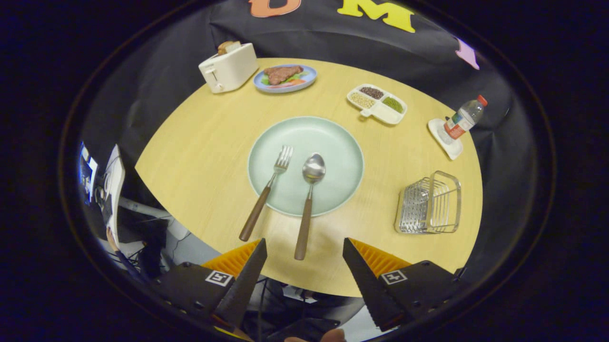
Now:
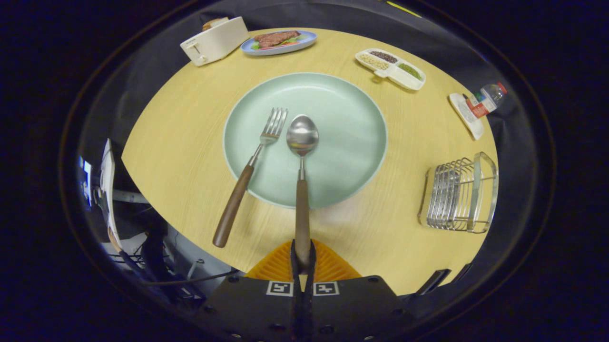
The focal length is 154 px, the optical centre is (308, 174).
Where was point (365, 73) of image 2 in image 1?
[353, 113]
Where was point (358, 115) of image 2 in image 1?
[345, 151]
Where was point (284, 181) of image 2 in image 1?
[292, 198]
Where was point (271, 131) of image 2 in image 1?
[282, 163]
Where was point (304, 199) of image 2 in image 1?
[309, 212]
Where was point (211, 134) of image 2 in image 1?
[234, 161]
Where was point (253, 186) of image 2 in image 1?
[269, 201]
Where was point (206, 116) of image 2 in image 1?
[228, 145]
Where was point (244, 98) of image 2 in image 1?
[262, 135]
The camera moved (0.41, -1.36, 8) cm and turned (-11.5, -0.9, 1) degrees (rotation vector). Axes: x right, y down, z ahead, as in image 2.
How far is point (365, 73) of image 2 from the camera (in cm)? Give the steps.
Match in image 1: (353, 113)
Lens distortion: too large to triangulate
Estimated depth ≈ 22.7 cm
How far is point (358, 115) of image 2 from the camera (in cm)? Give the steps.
Match in image 1: (345, 151)
Lens distortion: too large to triangulate
Estimated depth ≈ 19.2 cm
